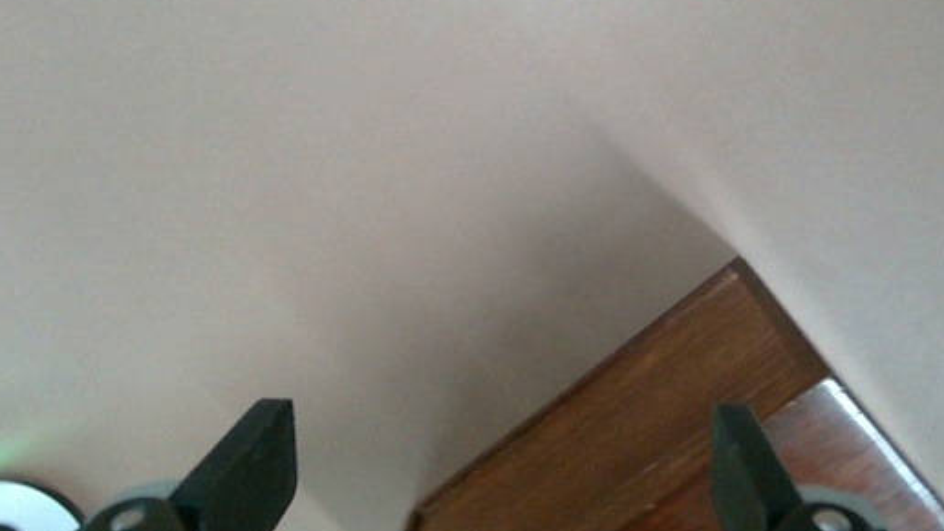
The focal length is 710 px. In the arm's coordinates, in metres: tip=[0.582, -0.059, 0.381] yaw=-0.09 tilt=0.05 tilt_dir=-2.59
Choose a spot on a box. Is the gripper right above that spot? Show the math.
Box: pixel (650, 458)
Going straight down, the gripper lands at: (555, 191)
Offset right in the picture ≈ 0.057 m
Offset up in the picture ≈ -0.125 m
Picture right, in the arm's axes = (cos(yaw), sin(yaw)) = (cos(-0.09), sin(-0.09)) = (0.996, -0.090)
Picture up, in the arm's axes = (-sin(yaw), cos(yaw)) = (0.090, 0.996)
Move = offset right * picture right + offset up * picture up = 0.057 * (0.996, -0.090) + (-0.125) * (0.090, 0.996) = (0.046, -0.130) m
Goal = tip + move = (0.582, -0.059) + (0.046, -0.130) = (0.628, -0.189) m
Length of the move = sqrt(0.046^2 + (-0.130)^2) = 0.138 m
Lined up (within 0.02 m)? 0.138 >= 0.02, so no
